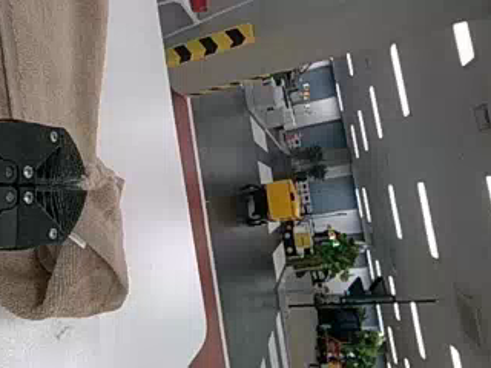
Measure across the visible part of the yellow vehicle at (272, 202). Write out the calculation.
Actual size ≈ 51.5 cm
Edge pixels: (269, 184), (275, 220)
Size in the image = √((275 − 269)² + (220 − 184)²) = 36 px
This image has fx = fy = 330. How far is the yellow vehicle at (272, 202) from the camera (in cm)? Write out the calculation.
Distance = focal length × actual size ÷ size in the image = 330 × 51.5 ÷ 36 = 472.1 cm
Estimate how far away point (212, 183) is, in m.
3.534
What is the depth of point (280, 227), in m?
7.891
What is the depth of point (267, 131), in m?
9.079
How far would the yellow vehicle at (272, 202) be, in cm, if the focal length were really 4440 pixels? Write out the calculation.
Distance = focal length × actual size ÷ size in the image = 4440 × 51.5 ÷ 36 = 6351.7 cm
